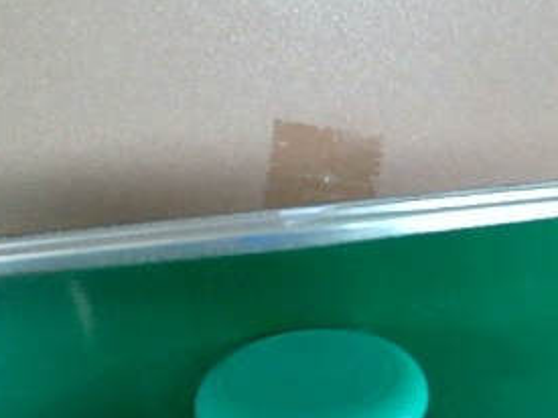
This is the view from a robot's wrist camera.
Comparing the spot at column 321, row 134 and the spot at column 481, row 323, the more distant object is the spot at column 321, row 134.
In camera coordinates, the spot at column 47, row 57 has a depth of 209 millimetres.
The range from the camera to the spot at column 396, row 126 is 211 millimetres.
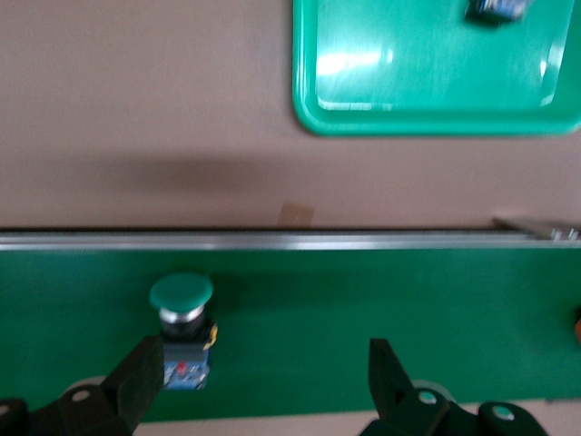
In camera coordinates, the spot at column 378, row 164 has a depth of 308 millimetres.
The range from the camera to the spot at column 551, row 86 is 303 millimetres.
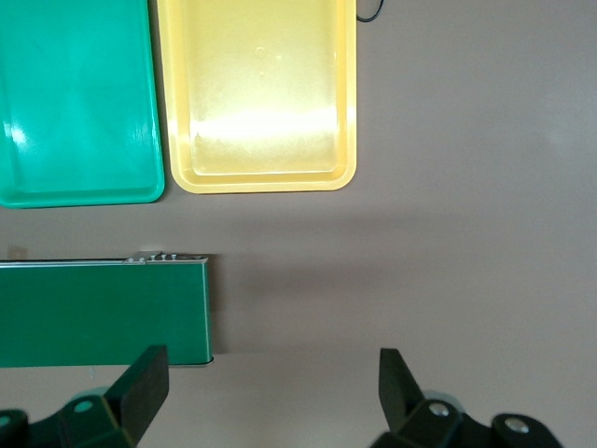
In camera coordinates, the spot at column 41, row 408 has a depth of 593 millimetres.
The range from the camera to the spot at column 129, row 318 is 503 millimetres.
